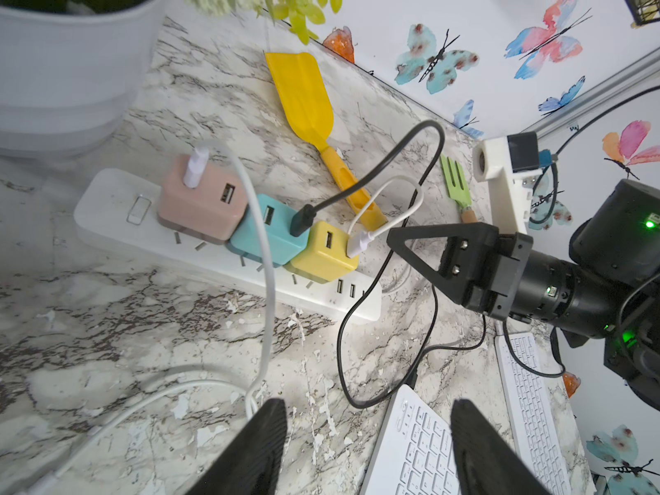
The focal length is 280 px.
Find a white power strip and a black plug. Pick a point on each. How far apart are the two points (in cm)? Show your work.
White power strip: at (119, 225), depth ≈ 16.0 cm
Black plug: at (303, 219), depth ≈ 17.0 cm
Offset in the image plane ≈ 10.5 cm
Depth offset = 17.0 - 16.0 = 1.0 cm
Total distance = sqrt(offset in the image plane^2 + depth offset^2) = sqrt(10.5^2 + 1.0^2) = 10.5 cm
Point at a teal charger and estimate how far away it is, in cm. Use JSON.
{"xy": [286, 246], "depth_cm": 18.0}
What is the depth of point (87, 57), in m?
0.112
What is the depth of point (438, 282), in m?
0.223
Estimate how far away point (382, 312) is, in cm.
30.7
